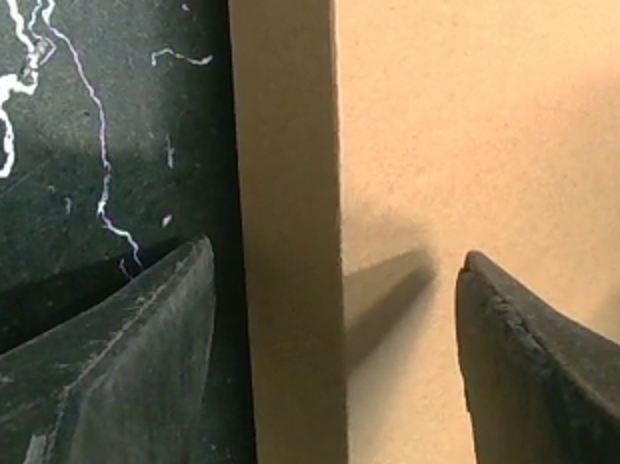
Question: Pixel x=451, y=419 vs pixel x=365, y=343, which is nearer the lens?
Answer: pixel x=365, y=343

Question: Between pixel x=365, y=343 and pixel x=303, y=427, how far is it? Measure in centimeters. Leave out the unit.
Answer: 2.3

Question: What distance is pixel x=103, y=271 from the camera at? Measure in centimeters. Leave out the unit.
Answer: 13.9

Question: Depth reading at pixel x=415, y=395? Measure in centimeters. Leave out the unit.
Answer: 15.9

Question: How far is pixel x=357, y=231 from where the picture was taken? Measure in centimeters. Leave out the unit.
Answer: 13.7

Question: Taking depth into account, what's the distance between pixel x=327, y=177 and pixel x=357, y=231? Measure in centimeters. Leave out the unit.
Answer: 1.2

